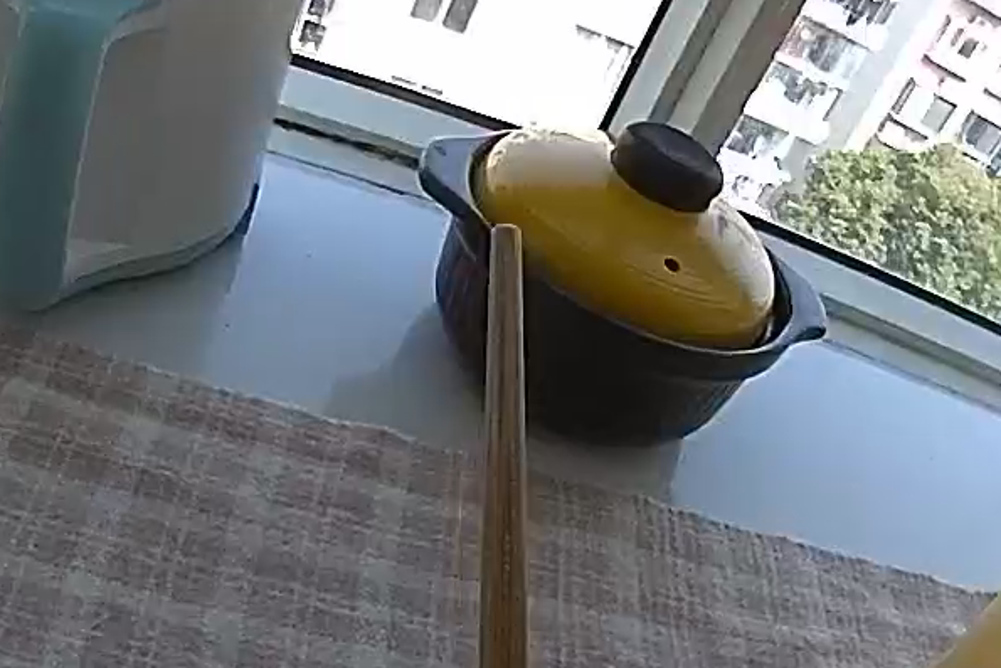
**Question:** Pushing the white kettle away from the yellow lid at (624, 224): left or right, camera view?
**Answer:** left

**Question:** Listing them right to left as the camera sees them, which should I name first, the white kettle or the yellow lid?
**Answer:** the yellow lid

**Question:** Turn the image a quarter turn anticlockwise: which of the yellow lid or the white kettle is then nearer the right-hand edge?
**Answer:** the yellow lid

